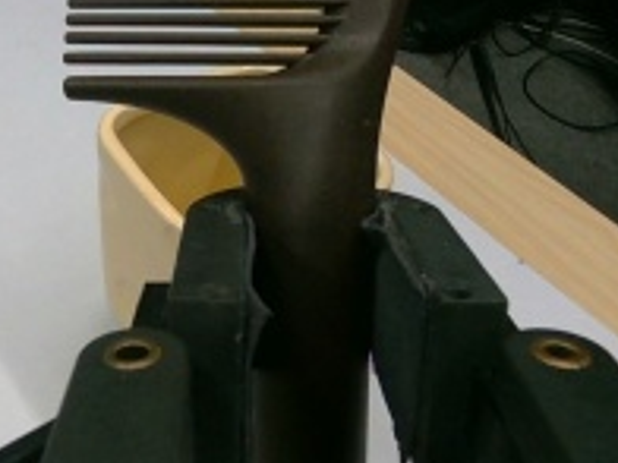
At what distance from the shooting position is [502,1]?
1.674m

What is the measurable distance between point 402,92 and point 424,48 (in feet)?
3.946

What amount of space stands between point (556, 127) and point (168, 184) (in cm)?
140.4

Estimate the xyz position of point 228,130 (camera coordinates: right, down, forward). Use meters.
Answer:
(-0.010, -0.012, 0.081)

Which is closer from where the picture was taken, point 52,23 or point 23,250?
point 23,250

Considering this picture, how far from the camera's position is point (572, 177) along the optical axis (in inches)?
56.05

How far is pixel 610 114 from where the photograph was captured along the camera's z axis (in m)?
1.592

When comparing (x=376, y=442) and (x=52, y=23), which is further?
(x=52, y=23)

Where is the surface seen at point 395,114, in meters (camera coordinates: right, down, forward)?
(0.057, -0.079, 0.465)

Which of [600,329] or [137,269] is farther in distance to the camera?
[600,329]

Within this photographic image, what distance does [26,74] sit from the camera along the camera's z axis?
0.403 meters

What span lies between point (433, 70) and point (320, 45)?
157.3 cm

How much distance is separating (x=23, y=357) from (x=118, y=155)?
11.7cm

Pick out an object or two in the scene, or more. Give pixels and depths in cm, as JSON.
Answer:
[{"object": "dark brown plastic comb", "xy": [275, 20], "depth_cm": 7.9}]

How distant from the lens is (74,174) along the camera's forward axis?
0.355m

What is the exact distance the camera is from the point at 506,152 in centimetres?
46.1

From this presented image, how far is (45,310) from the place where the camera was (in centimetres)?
29.8

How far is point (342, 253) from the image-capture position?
0.273ft
